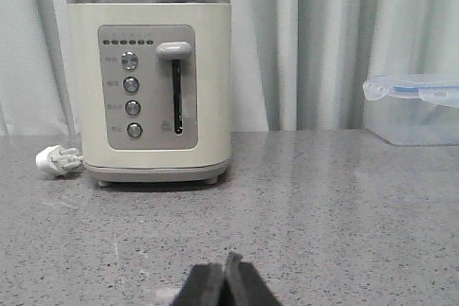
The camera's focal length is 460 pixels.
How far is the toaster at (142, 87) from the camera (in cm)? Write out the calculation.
Real span ≈ 13.8 cm
Edge pixels: (78, 87), (229, 87)
Span in pixels = 229 - 78 = 151 px
Distance = focal length · real span / span in pixels = 460 · 13.8 / 151 = 42.0 cm
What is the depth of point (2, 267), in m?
0.322
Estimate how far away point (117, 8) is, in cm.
39.2
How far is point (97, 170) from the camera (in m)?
0.446
